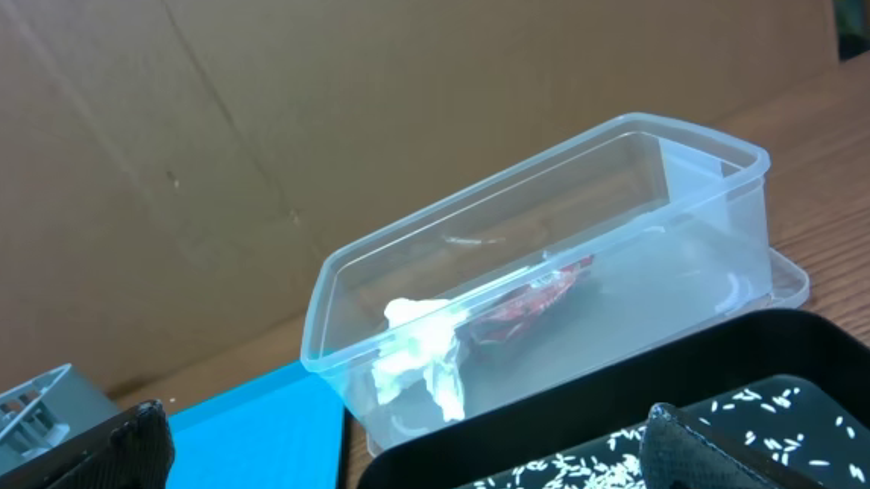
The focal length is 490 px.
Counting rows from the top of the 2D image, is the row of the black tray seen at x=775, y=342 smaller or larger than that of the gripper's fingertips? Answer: smaller
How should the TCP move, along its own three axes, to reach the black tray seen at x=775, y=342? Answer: 19.9 cm right, 8.4 cm down, 14.8 cm forward
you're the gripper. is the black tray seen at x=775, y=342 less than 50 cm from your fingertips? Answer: yes
